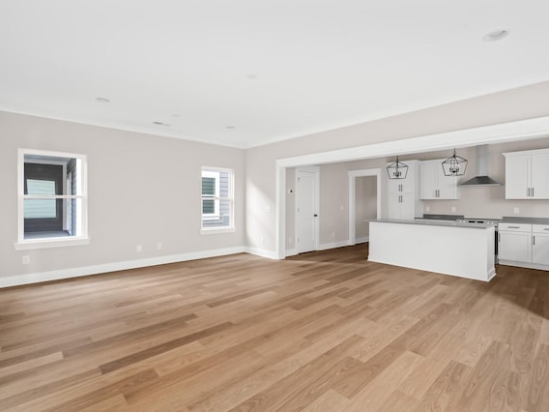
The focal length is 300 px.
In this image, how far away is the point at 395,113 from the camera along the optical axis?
4410 mm

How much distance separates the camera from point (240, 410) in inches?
74.3

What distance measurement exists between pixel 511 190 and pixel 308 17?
600cm

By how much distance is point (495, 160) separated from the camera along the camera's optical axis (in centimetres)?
647

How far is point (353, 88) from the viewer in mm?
3684

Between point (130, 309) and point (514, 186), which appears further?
point (514, 186)

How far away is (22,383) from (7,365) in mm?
401

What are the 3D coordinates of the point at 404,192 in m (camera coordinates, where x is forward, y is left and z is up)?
(7.70, -3.38, 0.34)

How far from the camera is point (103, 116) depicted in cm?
505

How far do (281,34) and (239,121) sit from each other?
2.81 meters

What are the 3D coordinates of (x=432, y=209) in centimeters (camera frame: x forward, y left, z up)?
(758, -405, -9)

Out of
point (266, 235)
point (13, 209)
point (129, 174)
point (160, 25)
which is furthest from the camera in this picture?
point (266, 235)

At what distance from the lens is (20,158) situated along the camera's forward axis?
15.1ft

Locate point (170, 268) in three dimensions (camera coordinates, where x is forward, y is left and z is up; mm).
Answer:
(5734, 1959, -1180)

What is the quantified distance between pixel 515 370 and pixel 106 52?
4.43 metres

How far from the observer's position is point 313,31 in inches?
97.2

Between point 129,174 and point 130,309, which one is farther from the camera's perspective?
point 129,174

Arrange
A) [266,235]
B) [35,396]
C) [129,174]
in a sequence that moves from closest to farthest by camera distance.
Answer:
[35,396] → [129,174] → [266,235]

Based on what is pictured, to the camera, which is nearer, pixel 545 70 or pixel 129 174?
pixel 545 70

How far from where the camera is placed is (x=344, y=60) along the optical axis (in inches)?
117

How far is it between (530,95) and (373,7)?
8.00ft

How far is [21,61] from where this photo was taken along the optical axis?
122 inches

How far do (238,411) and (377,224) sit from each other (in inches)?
201
